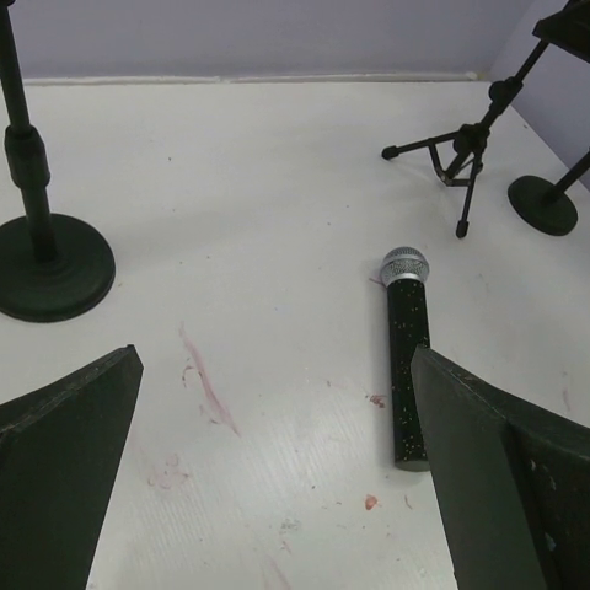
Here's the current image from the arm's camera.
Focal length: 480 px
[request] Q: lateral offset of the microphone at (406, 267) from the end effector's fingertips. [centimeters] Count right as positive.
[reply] +12.0
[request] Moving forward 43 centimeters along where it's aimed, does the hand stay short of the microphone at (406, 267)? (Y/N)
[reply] N
